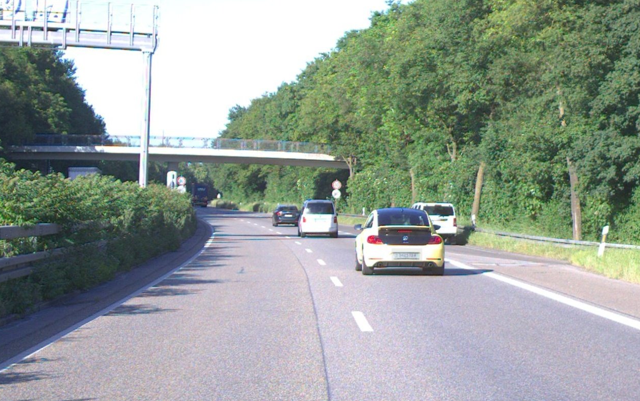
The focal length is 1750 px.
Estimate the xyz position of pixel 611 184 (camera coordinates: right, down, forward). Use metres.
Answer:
(10.58, -0.59, 63.37)

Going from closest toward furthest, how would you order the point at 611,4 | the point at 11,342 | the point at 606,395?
the point at 606,395 < the point at 11,342 < the point at 611,4

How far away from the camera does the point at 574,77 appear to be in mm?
61025

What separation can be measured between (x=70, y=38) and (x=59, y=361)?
179ft

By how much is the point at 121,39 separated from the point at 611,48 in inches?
812

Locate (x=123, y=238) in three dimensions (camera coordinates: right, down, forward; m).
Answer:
(-4.13, 0.80, 37.10)

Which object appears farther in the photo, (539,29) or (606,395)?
(539,29)

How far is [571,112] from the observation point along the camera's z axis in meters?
72.6

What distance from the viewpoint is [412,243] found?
36.7 meters

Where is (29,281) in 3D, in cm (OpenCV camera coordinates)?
(-392, 109, 2380)

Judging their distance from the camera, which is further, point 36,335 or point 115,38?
point 115,38

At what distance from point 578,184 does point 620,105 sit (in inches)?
453

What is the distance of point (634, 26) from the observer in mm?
59821

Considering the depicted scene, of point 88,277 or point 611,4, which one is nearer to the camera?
point 88,277

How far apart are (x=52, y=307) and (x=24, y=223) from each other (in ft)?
7.79

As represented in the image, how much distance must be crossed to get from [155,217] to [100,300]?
19.2 metres

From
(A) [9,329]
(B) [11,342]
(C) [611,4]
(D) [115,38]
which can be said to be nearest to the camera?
(B) [11,342]

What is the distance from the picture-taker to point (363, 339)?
1987 centimetres

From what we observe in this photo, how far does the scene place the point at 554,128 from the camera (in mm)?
72484

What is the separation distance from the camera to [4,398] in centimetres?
1377

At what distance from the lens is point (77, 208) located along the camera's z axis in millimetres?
30607

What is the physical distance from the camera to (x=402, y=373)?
52.8ft

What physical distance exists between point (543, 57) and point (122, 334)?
5677 cm
